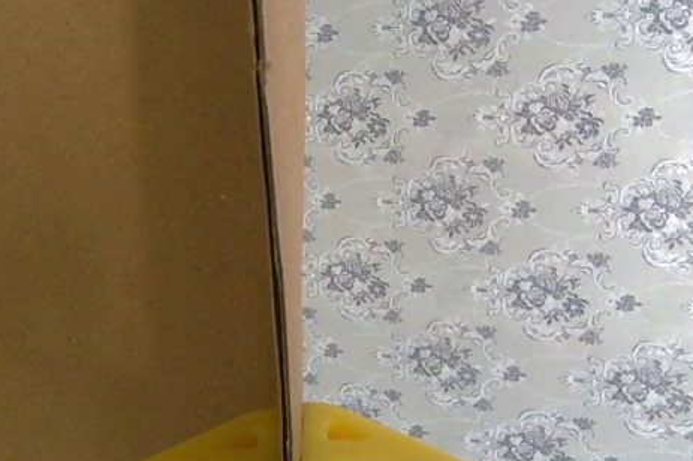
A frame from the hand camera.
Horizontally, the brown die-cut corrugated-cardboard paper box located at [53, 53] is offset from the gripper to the left.
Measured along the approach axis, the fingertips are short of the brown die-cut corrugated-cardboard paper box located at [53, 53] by 6.3 cm.
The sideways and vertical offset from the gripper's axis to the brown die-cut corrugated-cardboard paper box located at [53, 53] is 5.2 cm to the left and 4.9 cm up.
